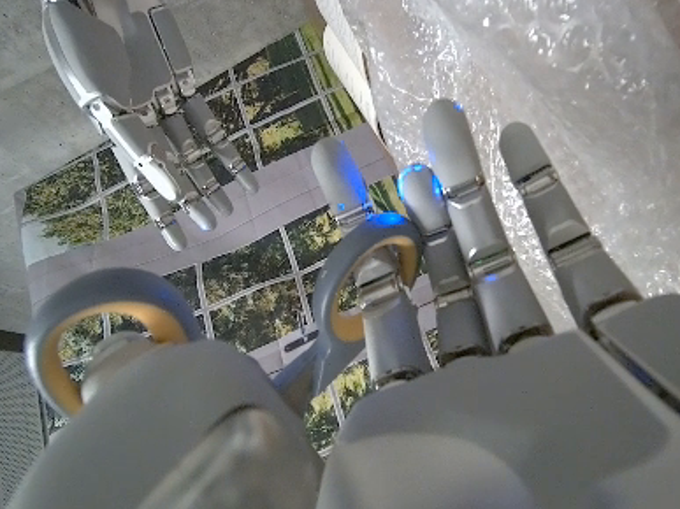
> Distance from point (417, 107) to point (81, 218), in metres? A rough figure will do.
1.00 m
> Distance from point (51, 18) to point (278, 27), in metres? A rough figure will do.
0.95 m
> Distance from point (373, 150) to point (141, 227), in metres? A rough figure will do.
0.58 m
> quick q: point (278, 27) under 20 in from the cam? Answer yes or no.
no
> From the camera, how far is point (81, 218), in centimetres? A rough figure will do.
104 cm
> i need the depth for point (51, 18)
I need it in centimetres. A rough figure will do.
26 cm
